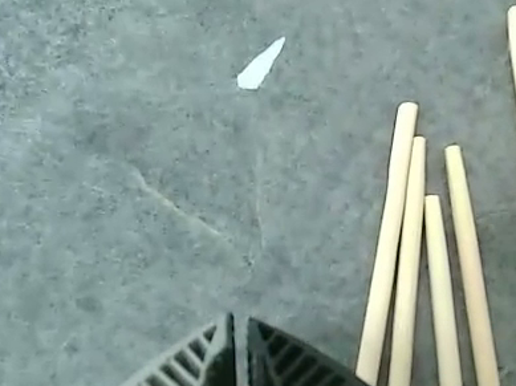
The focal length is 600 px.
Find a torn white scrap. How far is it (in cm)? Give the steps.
Position in the image: (251, 77)
Edge pixels: (241, 88), (283, 46)
Apparent span = √((283 - 241)² + (88 - 46)²) = 59 px
Physical span ≈ 1.6 cm
Depth = focal length · physical span / apparent span = 600 · 1.6 / 59 = 16.3 cm
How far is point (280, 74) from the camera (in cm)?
16.2
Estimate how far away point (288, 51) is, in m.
0.162
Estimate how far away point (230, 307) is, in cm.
14.9
